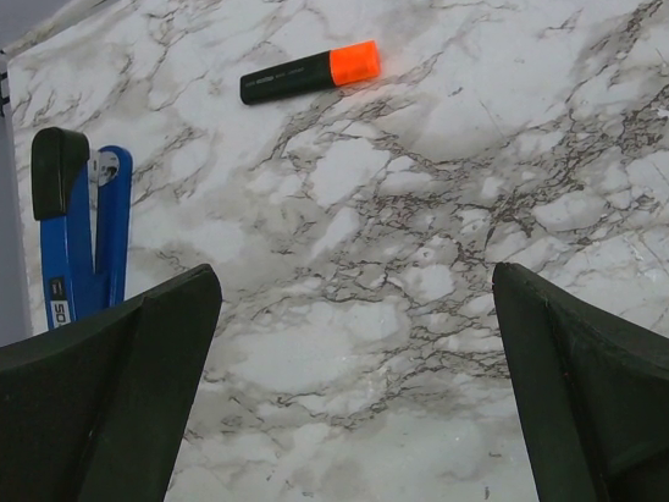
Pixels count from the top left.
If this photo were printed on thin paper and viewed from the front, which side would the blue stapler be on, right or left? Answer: left
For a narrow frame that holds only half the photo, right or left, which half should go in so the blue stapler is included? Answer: left
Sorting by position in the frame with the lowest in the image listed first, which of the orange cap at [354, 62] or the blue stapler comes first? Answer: the blue stapler
